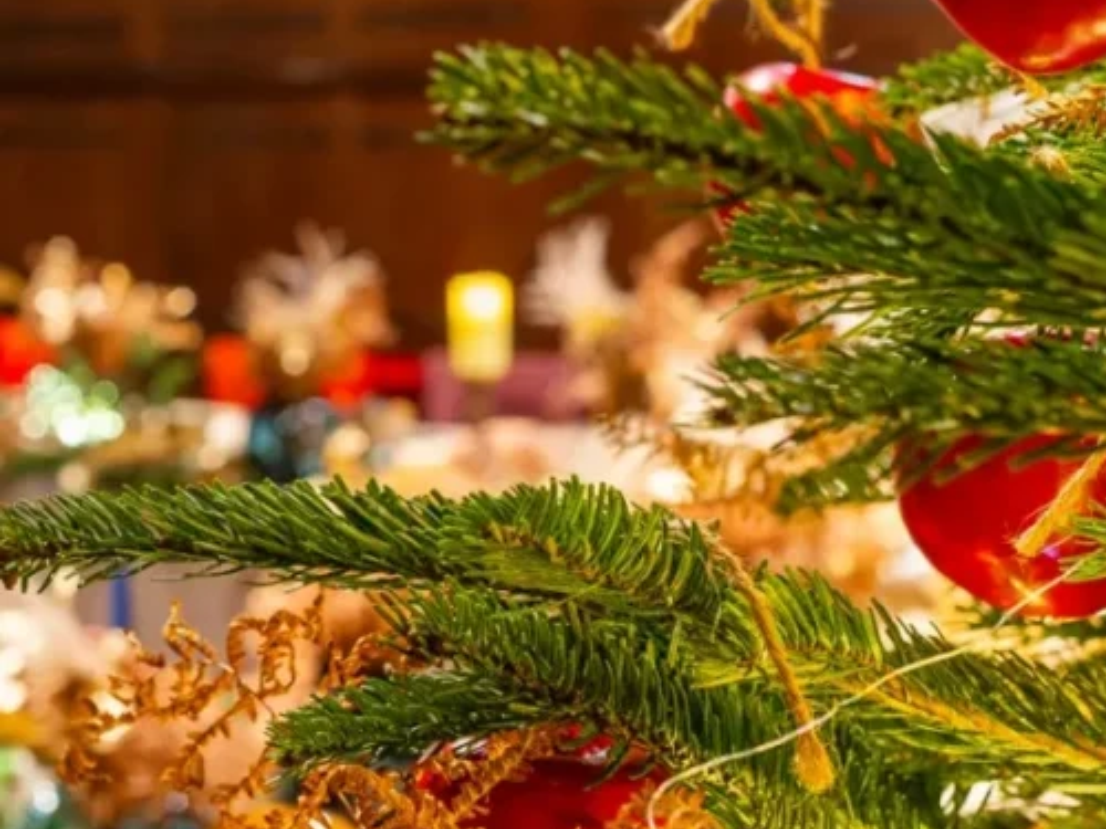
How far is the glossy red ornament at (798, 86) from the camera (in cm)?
53.4
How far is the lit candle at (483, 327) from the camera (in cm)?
337.3
